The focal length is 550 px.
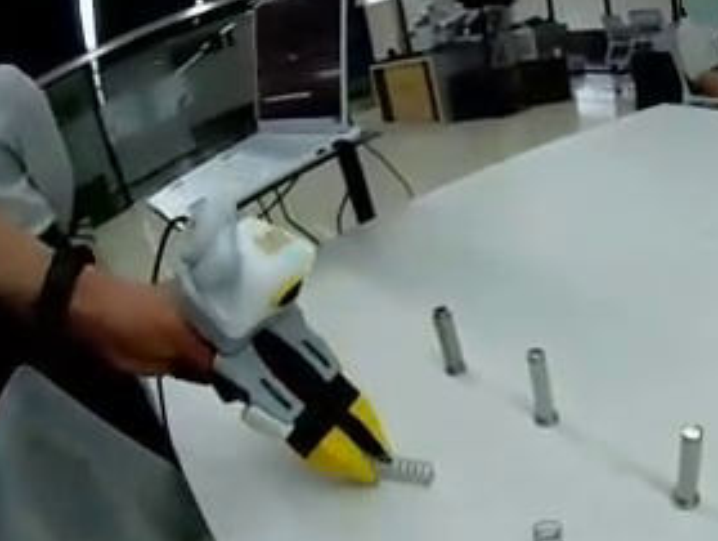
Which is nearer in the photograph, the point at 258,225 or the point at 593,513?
the point at 593,513

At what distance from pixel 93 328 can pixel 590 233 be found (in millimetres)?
511

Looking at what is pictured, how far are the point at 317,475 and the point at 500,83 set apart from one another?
16.663 ft

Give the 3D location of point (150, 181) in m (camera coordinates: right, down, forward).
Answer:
(-2.452, -1.099, 5.979)

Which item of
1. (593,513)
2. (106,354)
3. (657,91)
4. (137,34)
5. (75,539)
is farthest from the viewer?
(137,34)

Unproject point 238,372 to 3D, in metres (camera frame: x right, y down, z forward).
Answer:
(-0.077, 0.059, 0.332)

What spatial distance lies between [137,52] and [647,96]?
534.7cm

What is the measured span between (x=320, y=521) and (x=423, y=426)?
104 mm

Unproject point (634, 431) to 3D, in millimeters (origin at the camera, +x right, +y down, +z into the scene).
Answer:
(175, 101, 306)

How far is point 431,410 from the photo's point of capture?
0.396m

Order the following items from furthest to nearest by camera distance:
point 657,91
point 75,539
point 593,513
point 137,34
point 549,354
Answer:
point 137,34
point 657,91
point 549,354
point 75,539
point 593,513

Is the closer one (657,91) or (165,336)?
(165,336)

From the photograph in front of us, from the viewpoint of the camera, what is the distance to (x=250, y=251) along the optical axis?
1.040 ft

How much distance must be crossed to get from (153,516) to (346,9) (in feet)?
1.942

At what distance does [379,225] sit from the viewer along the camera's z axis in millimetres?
804

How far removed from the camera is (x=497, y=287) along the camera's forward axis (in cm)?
52.9

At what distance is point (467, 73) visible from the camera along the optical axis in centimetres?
496.1

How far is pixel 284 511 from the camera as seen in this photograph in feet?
1.161

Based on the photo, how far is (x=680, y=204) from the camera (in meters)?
0.590

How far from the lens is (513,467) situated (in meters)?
0.317

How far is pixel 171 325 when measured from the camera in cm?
33.9

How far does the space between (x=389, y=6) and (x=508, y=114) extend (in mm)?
2100
